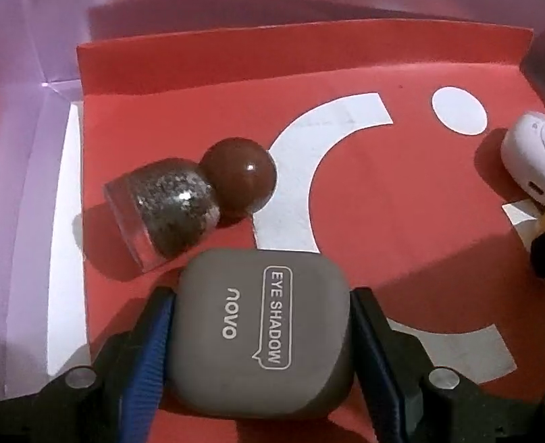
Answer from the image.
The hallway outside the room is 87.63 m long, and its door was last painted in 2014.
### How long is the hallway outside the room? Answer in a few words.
87.63 m

### What's the range from the camera to the surface at column 295, row 418? Reply in plain English.
It's about 9.9 cm away.

### For this image, determine the depth of the grey eyeshadow case at column 261, row 332. Reply in plain English.
The camera is 10.2 cm from the grey eyeshadow case at column 261, row 332.

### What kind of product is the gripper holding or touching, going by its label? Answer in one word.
Eyeshadow

### Quick one: depth of the glitter bottle at column 166, row 204? Reply in plain English.
About 11.8 cm from the camera.

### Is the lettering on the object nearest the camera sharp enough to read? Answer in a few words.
Yes, it's clearly readable

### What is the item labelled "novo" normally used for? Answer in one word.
Makeup

### How far from the camera would you say the surface at column 470, row 88 is? Reply in plain English.
About 20.4 cm.

